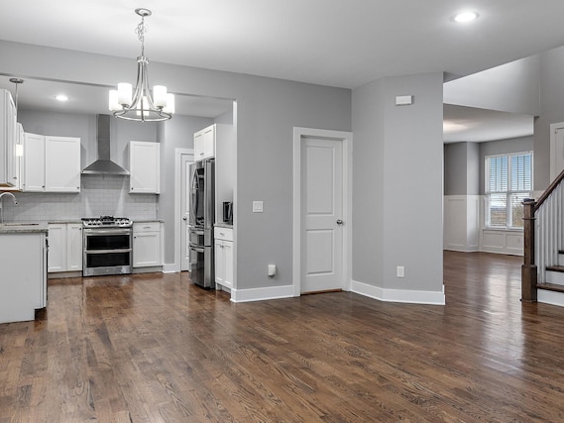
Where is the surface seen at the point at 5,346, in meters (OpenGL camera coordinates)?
(-2.10, -1.02, -3.57)

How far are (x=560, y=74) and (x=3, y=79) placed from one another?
787 cm

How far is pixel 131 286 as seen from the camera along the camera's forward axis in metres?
6.27

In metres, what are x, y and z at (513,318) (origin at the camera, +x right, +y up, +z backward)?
(2.23, -1.03, -4.41)

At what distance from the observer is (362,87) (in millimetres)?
5709

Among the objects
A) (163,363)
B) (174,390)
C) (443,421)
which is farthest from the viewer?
(163,363)

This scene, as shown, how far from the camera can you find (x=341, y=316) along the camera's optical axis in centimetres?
455

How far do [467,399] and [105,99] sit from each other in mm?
5985

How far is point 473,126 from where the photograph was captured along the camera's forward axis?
29.3 feet

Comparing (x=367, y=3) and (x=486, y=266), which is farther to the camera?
(x=486, y=266)

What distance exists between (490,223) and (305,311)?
26.0 ft

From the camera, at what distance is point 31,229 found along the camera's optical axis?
4481mm

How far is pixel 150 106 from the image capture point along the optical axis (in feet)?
12.3

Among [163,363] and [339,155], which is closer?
[163,363]

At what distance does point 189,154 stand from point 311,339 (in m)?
4.72

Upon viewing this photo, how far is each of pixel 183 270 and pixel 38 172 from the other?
8.72 feet

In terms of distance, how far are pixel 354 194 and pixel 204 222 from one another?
1.97 meters

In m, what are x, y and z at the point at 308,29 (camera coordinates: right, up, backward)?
(0.23, 1.55, -3.94)

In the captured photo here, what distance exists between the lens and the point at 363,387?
2715mm

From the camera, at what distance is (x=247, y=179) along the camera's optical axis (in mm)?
5303

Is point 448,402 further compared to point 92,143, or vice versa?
point 92,143

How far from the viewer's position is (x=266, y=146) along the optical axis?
5.41 metres

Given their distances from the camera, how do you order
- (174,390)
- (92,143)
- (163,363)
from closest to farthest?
(174,390), (163,363), (92,143)
